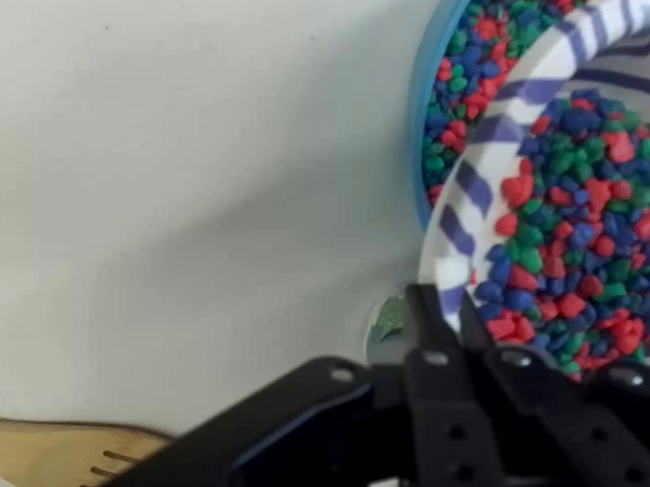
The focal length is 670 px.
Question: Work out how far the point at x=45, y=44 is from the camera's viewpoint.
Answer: about 23.7 cm

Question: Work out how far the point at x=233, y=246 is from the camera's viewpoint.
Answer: about 29.7 cm

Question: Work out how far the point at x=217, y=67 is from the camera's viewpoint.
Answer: about 26.0 cm

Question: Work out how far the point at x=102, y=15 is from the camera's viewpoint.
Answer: about 23.9 cm

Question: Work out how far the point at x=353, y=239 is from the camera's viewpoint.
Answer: about 31.6 cm

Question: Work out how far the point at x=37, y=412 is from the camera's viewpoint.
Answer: about 30.4 cm

